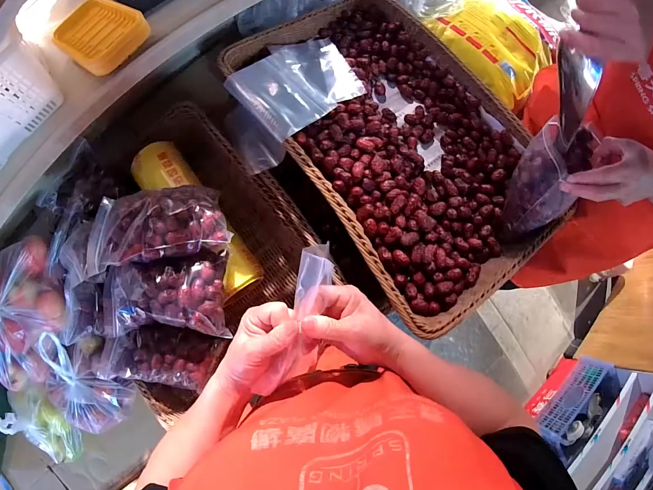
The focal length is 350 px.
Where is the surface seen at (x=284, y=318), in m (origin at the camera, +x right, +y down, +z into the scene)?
(-0.038, 0.068, 0.316)

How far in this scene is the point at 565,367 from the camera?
1189 millimetres

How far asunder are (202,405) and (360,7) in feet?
2.469

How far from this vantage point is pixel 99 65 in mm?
384

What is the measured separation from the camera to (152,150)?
52.5 cm

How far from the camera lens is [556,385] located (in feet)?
3.738

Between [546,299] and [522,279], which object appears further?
[546,299]

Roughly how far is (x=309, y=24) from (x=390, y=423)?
0.652m

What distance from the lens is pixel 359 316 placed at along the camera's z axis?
0.332 meters

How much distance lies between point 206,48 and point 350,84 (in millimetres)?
390

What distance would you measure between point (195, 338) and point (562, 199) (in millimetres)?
569

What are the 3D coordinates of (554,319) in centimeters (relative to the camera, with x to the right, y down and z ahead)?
(105.3, 30.8, 130.3)

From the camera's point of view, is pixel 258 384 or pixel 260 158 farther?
pixel 260 158

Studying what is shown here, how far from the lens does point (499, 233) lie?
0.527m

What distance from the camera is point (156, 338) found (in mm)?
463

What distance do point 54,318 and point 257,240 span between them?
401mm

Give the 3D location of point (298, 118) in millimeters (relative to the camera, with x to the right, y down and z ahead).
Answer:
(-39, -199, 515)

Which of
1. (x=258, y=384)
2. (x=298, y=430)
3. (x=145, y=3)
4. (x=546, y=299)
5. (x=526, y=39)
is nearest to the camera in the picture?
(x=298, y=430)

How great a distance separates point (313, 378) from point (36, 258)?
52.1 centimetres

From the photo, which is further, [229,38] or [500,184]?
[229,38]

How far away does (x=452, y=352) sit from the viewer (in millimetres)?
1267

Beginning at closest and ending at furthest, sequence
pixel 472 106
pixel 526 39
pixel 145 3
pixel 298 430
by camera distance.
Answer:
pixel 298 430 < pixel 145 3 < pixel 472 106 < pixel 526 39

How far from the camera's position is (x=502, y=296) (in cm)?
129.8
